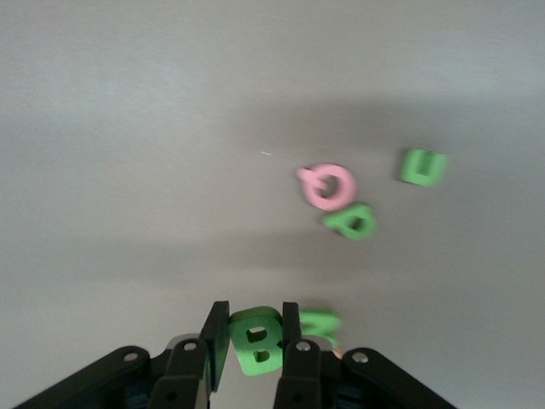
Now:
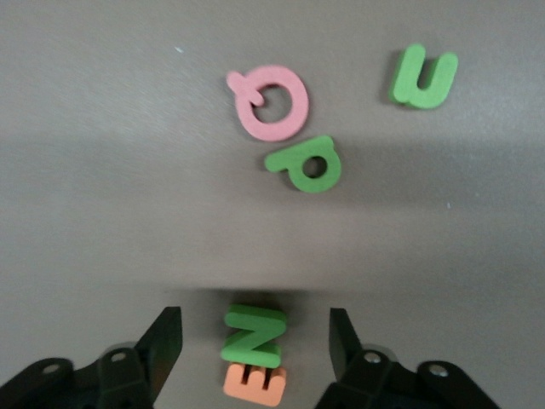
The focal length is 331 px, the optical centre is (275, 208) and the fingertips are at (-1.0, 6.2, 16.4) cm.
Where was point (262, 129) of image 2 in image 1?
[322, 202]
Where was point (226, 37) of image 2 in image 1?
[296, 145]
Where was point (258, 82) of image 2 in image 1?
[319, 174]
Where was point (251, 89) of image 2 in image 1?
[314, 179]
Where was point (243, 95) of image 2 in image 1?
[308, 182]
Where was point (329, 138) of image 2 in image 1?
[366, 207]
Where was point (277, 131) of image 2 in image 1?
[332, 203]
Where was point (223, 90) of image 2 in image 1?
[294, 177]
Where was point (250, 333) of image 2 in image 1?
[316, 327]
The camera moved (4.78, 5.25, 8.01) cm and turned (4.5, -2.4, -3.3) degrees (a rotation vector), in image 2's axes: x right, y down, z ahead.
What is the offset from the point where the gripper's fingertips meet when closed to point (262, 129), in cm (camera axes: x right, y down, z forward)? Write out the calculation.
Match in image 1: (322, 202)
Lens distortion: small
Corrected for the turn = (322, 202) rotated by (-4.5, 2.4, 3.3) degrees = (336, 231)
Parallax in y = 231 - 129 = 102 px
Pixels from centre = 231 - 208 = 23 px
Depth = (focal length * move down - pixels from centre * move ahead) / parallax = (331 * 5.25 - 23 * 8.01) / 102 = (1737.75 - 184.23) / 102 = 1553.52 / 102 = 15.2 cm
Right of the camera = (x - centre x) * depth / focal length = (262 - 275) * 15.2 / 331 = -0.6 cm
Down from the camera = (y - centre y) * depth / focal length = (129 - 208) * 15.2 / 331 = -3.6 cm
From the fingertips = (right, down, depth) - fingertips = (-0.6, -3.6, 15.2) - (-1.0, 6.2, 16.4) = (0.4, -9.8, -1.2) cm
Between the fingers? no
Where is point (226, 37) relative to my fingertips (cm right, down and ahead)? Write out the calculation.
Match in image 1: (296, 145)
Lens distortion: small
Corrected for the turn = (296, 145) rotated by (-4.5, 2.4, 3.3) degrees = (312, 173)
Parallax in y = 173 - 37 = 136 px
Pixels from centre = 173 - 208 = -35 px
Depth = (focal length * move down - pixels from centre * move ahead) / parallax = (331 * 5.25 - (-35) * 8.01) / 136 = (1737.75 - (-280.35)) / 136 = 2018.1 / 136 = 14.8 cm
Right of the camera = (x - centre x) * depth / focal length = (226 - 275) * 14.8 / 331 = -2.2 cm
Down from the camera = (y - centre y) * depth / focal length = (37 - 208) * 14.8 / 331 = -7.6 cm
From the fingertips = (right, down, depth) - fingertips = (-2.2, -7.6, 14.8) - (-1.0, 6.2, 16.4) = (-1.2, -13.8, -1.6) cm
Between the fingers? no
